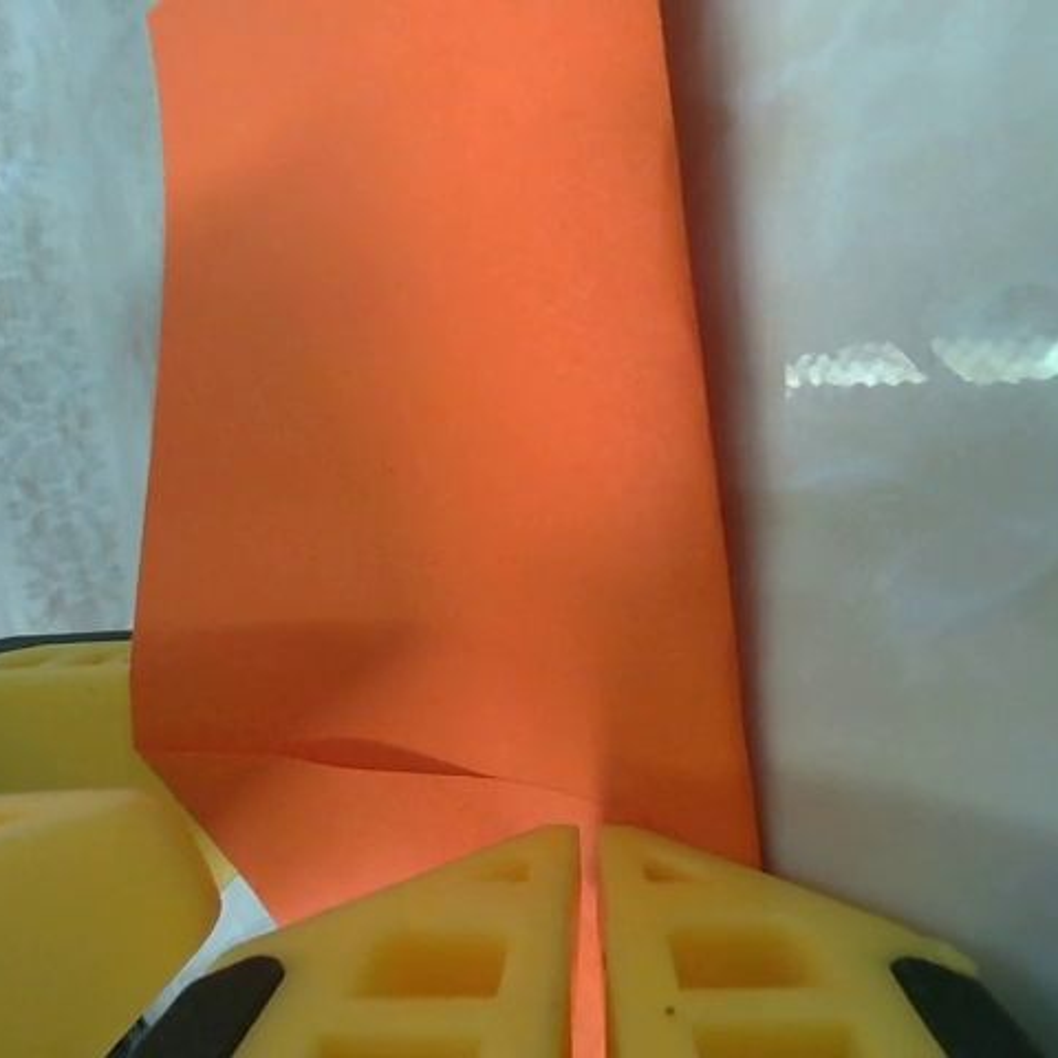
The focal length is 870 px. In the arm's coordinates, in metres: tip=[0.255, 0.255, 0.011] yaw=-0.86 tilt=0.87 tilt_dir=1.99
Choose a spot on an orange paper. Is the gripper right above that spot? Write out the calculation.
Orange paper: pixel (435, 441)
Where the gripper would land: (623, 849)
Offset right in the picture ~ -0.018 m
Offset up in the picture ~ 0.045 m
Picture right, in the arm's axes = (cos(yaw), sin(yaw)) = (cos(-0.86), sin(-0.86)) = (0.652, -0.758)
Picture up, in the arm's axes = (-sin(yaw), cos(yaw)) = (0.758, 0.652)
Move = offset right * picture right + offset up * picture up = -0.018 * (0.652, -0.758) + 0.045 * (0.758, 0.652) = (0.022, 0.043) m
Target = tip + move = (0.255, 0.255) + (0.022, 0.043) = (0.277, 0.298) m
Distance to move = sqrt(0.022**2 + 0.043**2) = 0.048 m
Lined up (within 0.02 m)? 0.048 >= 0.02, so no
